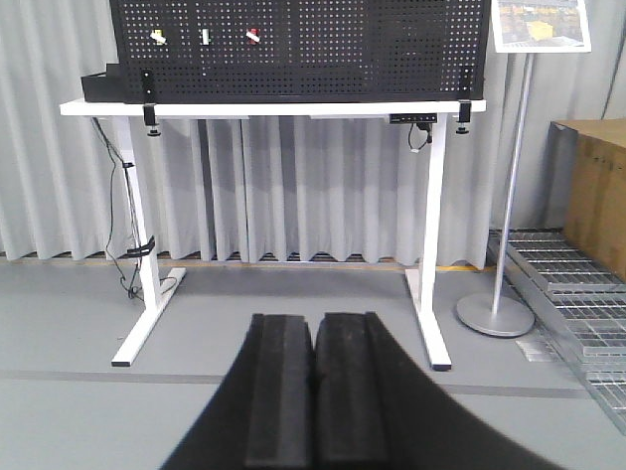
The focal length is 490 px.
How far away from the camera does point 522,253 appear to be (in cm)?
192.8

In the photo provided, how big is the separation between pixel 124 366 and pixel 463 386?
3.509ft

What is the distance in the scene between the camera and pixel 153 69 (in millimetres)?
1317

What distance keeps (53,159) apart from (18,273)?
1.799 ft

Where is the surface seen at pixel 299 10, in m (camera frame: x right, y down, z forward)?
(-0.034, -0.576, 1.246)

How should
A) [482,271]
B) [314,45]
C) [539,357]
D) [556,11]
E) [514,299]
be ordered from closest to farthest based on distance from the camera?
[314,45]
[556,11]
[539,357]
[514,299]
[482,271]

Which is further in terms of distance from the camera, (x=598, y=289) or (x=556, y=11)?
(x=598, y=289)

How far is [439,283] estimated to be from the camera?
211.7 centimetres

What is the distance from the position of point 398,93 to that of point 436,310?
92.9 centimetres

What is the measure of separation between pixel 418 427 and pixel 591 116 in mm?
2389

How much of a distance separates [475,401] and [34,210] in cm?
198.5

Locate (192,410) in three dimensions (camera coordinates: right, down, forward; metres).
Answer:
(-0.340, 0.496, 1.412)

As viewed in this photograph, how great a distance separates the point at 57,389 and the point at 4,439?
0.20 m

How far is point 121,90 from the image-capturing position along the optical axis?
4.506ft

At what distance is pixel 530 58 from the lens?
4.882 ft

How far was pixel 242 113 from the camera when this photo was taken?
4.328 feet

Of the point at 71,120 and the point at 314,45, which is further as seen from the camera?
the point at 71,120

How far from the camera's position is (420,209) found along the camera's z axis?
7.024 ft

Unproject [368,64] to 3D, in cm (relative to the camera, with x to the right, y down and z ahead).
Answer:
(14.7, -45.5, 129.6)

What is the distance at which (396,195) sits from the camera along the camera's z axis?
2128 mm

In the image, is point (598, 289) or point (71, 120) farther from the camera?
point (71, 120)

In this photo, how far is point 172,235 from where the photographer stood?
221.8 cm

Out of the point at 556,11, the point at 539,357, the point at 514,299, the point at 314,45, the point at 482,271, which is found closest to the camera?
the point at 314,45
